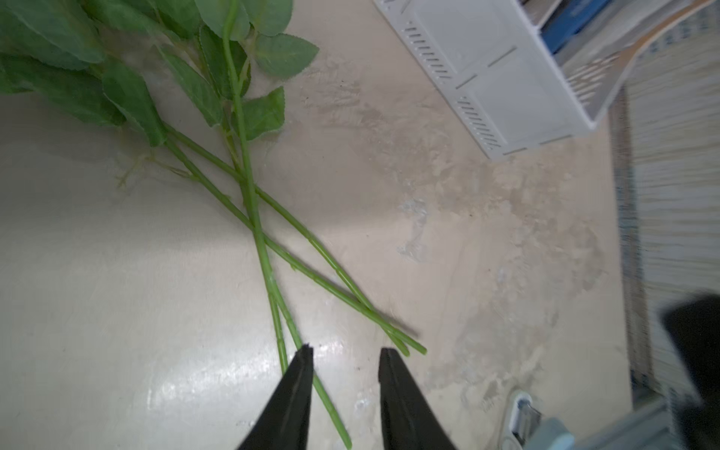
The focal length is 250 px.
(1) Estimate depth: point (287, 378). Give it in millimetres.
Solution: 76 millimetres
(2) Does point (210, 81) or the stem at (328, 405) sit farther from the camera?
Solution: the stem at (328, 405)
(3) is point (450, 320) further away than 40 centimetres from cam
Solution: no
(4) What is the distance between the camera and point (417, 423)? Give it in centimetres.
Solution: 6.0 centimetres
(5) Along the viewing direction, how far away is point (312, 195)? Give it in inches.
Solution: 8.2 inches
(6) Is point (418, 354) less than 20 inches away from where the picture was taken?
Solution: yes
